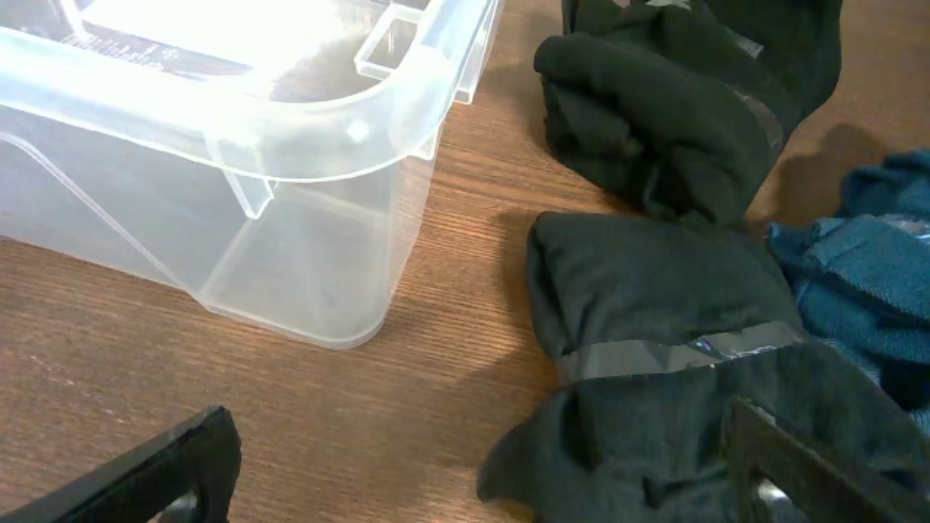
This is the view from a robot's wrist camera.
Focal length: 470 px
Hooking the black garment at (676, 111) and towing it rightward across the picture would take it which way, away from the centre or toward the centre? away from the centre
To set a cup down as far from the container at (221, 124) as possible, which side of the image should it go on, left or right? right
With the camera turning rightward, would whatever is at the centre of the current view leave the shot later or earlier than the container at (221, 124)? later
